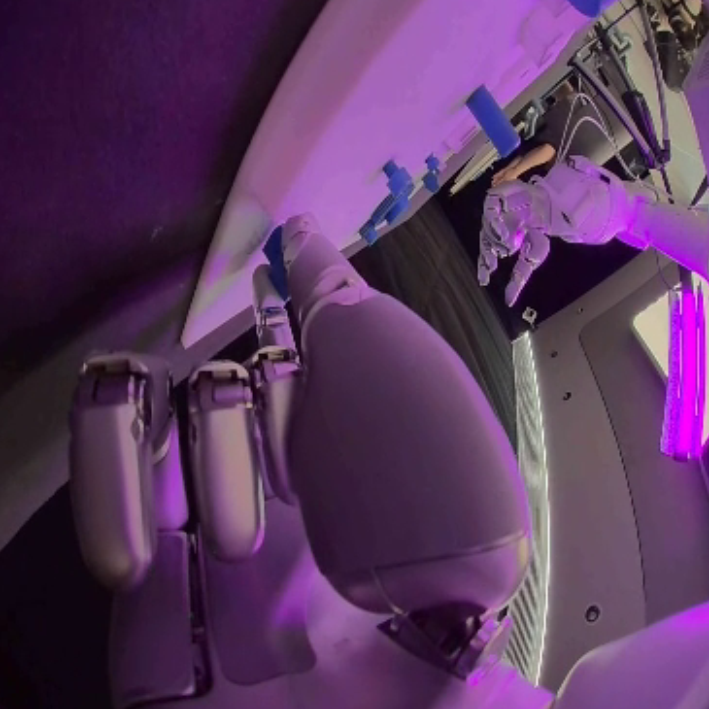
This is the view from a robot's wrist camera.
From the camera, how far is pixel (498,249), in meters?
0.335 meters.
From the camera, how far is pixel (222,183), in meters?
0.080 meters.
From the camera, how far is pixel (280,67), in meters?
0.056 meters.
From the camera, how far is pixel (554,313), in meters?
2.757 meters.
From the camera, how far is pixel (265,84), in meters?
0.058 meters.
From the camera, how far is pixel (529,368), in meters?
2.435 meters.
